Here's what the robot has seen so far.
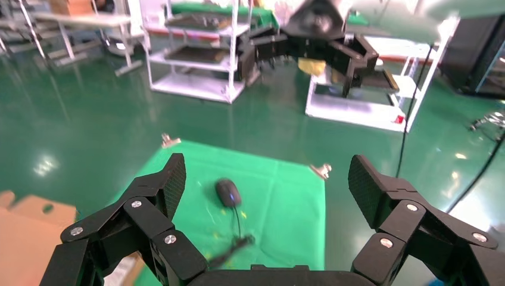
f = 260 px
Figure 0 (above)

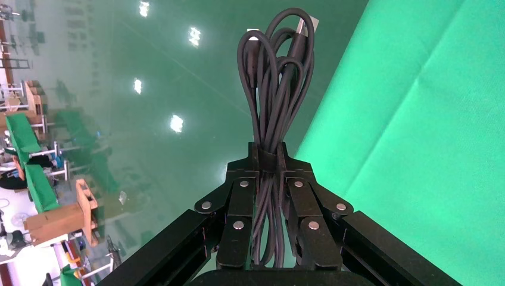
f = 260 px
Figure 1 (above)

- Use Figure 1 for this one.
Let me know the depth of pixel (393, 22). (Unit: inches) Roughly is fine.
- 14 in.
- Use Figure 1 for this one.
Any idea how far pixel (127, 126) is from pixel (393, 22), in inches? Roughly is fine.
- 38 in.
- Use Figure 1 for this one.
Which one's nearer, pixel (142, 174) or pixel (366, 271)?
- Pixel (366, 271).
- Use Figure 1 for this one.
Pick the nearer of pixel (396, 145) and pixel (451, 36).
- Pixel (451, 36).
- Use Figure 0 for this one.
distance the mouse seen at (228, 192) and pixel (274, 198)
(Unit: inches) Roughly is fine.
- 5 in.
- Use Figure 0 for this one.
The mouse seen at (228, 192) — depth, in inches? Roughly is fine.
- 28 in.
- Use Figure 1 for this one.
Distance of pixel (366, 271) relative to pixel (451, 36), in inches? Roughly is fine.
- 14 in.
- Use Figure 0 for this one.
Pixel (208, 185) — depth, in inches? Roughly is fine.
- 30 in.
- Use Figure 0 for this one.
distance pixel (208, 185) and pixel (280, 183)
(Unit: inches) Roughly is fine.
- 8 in.
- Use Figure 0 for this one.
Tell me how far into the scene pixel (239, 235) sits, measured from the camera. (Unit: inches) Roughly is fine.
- 25 in.
